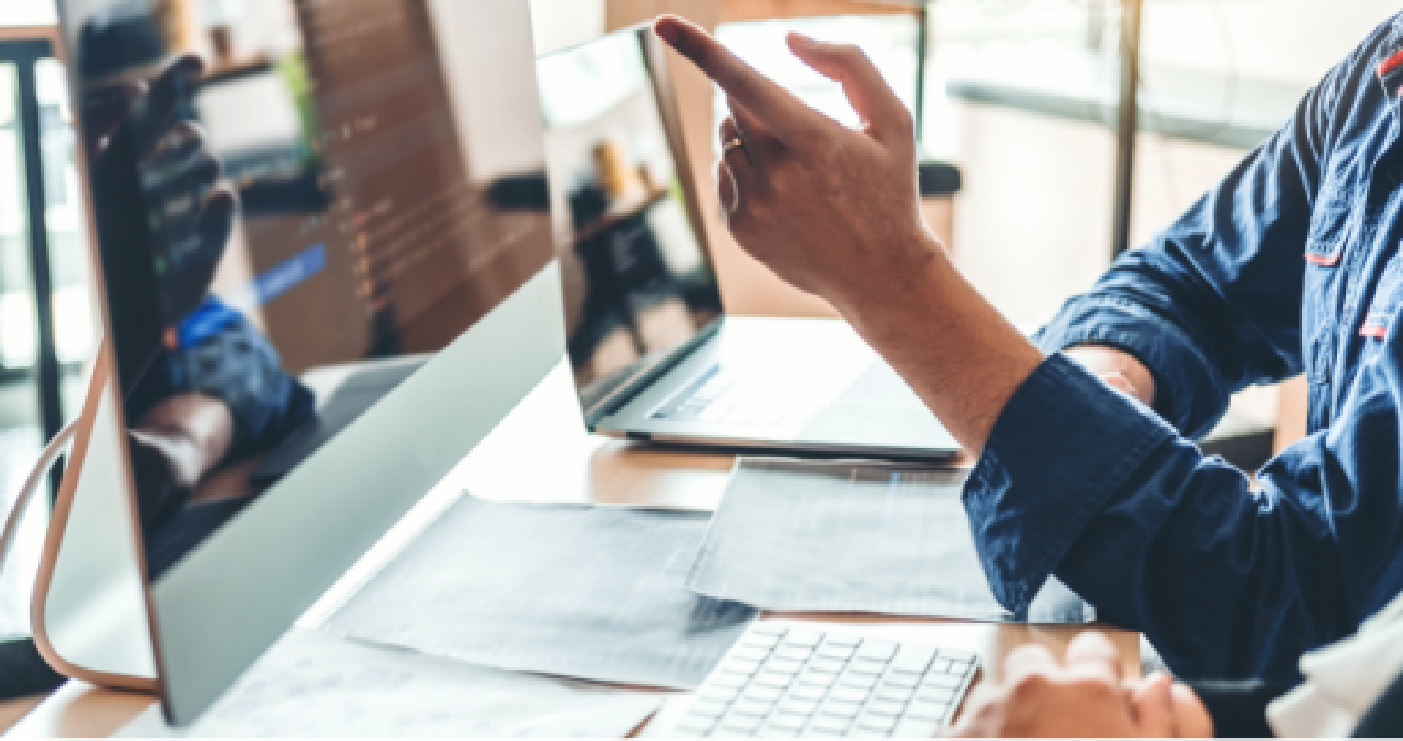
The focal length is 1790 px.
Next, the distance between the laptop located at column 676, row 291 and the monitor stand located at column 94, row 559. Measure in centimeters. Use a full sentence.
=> The actual distance between the laptop located at column 676, row 291 and the monitor stand located at column 94, row 559 is close to 54.5 cm.
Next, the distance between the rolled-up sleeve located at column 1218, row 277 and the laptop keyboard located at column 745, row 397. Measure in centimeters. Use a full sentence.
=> The actual distance between the rolled-up sleeve located at column 1218, row 277 and the laptop keyboard located at column 745, row 397 is close to 33.1 cm.
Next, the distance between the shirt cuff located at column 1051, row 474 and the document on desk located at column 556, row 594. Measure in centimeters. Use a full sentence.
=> The actual distance between the shirt cuff located at column 1051, row 474 and the document on desk located at column 556, row 594 is close to 26.3 cm.
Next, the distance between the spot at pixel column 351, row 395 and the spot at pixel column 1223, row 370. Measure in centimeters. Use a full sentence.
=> The actual distance between the spot at pixel column 351, row 395 and the spot at pixel column 1223, row 370 is close to 65.4 cm.
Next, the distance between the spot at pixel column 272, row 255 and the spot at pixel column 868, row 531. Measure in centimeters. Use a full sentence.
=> The actual distance between the spot at pixel column 272, row 255 and the spot at pixel column 868, row 531 is close to 38.0 cm.
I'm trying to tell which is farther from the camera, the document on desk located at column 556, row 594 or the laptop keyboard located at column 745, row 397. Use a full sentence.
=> Given the document on desk located at column 556, row 594 and the laptop keyboard located at column 745, row 397, the farther one from the lens is the laptop keyboard.
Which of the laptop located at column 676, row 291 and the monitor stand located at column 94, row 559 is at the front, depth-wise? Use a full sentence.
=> Between the laptop located at column 676, row 291 and the monitor stand located at column 94, row 559, the one that comes first in depth is the monitor stand.
